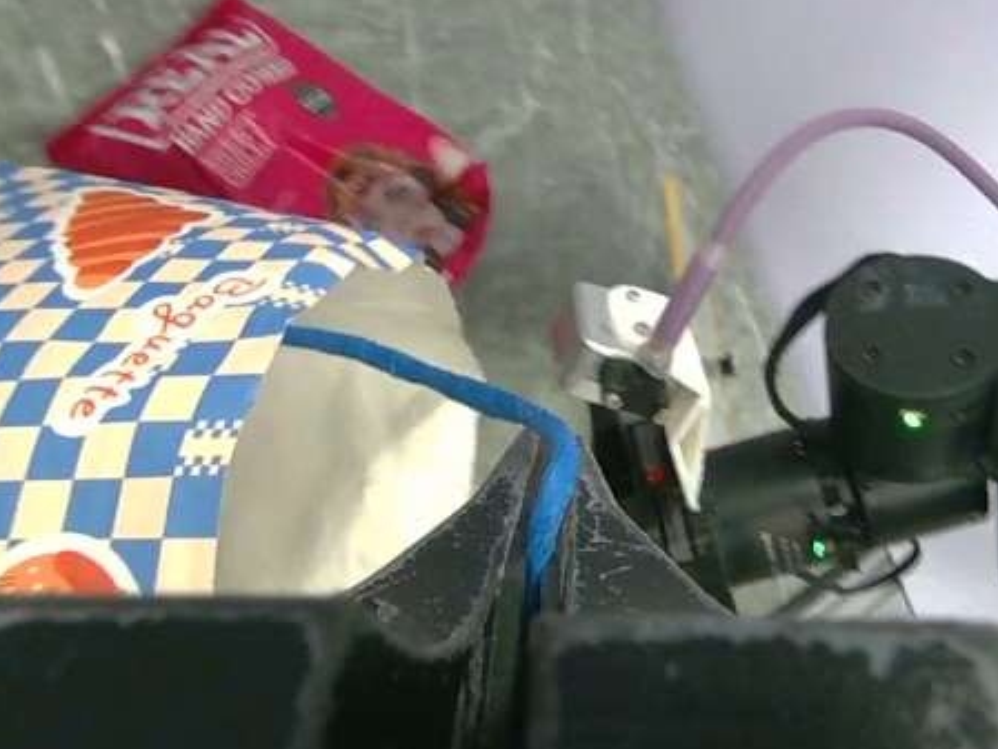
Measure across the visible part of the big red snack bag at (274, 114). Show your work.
Physical span ≈ 21.8 cm
Opposite edges: (139, 76), (487, 175)
Span in pixels = √((487 - 139)² + (175 - 76)²) = 362 px
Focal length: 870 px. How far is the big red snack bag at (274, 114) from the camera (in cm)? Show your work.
Depth = focal length · physical span / span in pixels = 870 · 21.8 / 362 = 52.4 cm
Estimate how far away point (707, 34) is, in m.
0.99
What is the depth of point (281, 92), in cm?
53.8
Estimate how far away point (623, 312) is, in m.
0.30
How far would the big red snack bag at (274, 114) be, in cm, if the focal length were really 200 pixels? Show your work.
Depth = focal length · physical span / span in pixels = 200 · 21.8 / 362 = 12.0 cm
